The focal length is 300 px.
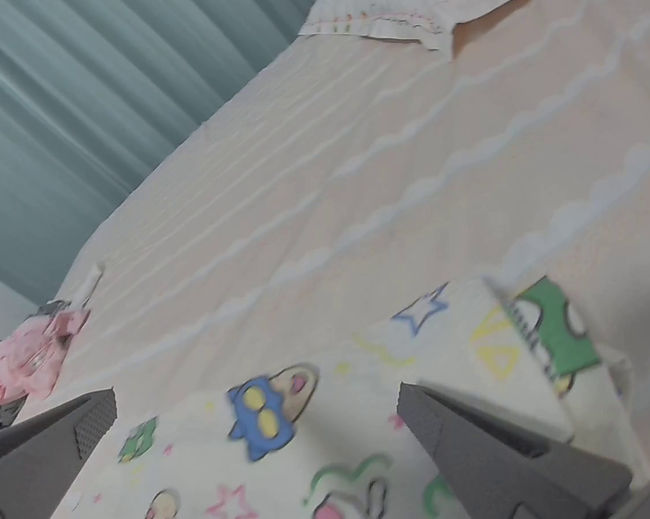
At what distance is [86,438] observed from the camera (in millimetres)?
58

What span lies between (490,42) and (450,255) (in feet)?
0.811

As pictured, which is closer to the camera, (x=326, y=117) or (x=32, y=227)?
(x=326, y=117)

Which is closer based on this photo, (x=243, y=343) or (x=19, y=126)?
(x=243, y=343)

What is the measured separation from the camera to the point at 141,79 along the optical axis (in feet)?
3.541

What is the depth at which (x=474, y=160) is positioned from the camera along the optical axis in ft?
0.605

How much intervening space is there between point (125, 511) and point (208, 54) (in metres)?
1.526

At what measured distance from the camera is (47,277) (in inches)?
64.39

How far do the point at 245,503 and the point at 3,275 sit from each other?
286.7cm

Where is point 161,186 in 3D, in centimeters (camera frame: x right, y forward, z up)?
(-48.2, 78.3, 22.1)

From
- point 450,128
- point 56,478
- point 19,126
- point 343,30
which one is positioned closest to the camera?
point 56,478

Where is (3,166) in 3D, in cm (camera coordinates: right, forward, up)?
(-186.8, 105.0, 55.9)

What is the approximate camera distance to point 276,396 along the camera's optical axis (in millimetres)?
136

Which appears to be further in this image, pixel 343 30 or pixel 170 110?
pixel 170 110

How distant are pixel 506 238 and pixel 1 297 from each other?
3.047 m

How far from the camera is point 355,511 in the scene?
8.6 centimetres

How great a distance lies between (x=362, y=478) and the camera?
0.093 metres

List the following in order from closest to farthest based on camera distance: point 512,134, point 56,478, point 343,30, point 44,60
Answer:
point 56,478 → point 512,134 → point 343,30 → point 44,60

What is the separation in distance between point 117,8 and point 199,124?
693 millimetres

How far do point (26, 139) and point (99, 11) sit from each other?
83.6 cm

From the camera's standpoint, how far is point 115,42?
92.5 cm

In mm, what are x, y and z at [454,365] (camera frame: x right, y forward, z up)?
(46, 101, -37)

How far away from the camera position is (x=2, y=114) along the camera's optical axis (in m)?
0.880
